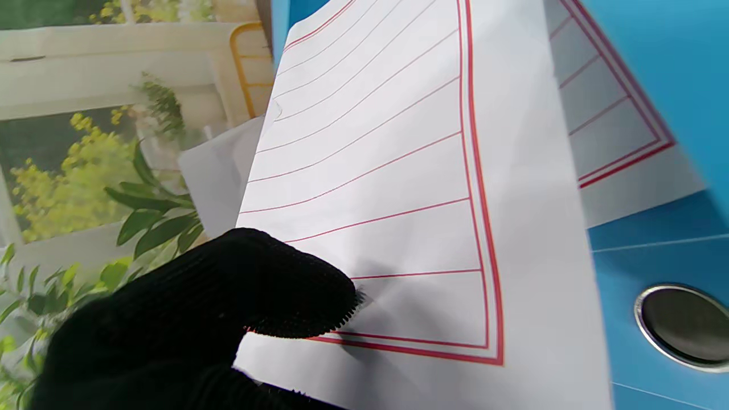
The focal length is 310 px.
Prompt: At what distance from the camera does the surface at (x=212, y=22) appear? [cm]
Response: 54.5 cm

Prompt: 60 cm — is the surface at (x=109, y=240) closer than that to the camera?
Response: yes

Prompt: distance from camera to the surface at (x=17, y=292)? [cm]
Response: 40.2 cm

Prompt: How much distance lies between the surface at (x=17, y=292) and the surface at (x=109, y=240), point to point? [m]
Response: 0.119 m

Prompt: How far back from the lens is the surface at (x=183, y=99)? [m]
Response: 0.516 m

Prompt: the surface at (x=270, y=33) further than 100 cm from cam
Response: no

